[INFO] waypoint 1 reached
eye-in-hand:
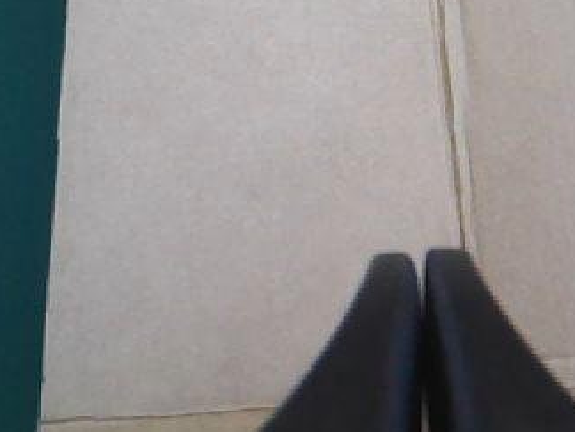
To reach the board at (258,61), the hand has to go left.
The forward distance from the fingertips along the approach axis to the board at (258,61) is 15.1 cm.
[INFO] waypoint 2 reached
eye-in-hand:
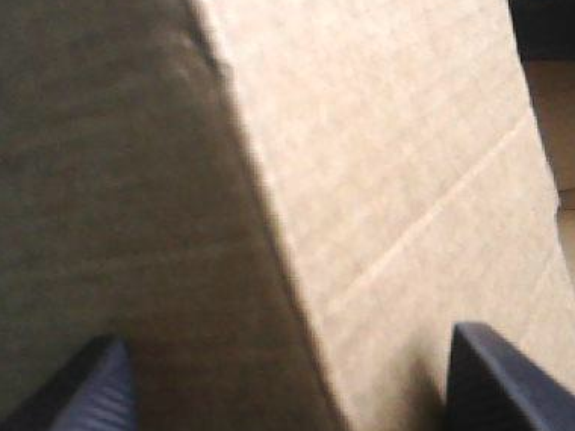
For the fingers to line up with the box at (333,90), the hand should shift 0.7 cm to the right.
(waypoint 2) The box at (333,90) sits 11.6 cm from the camera.
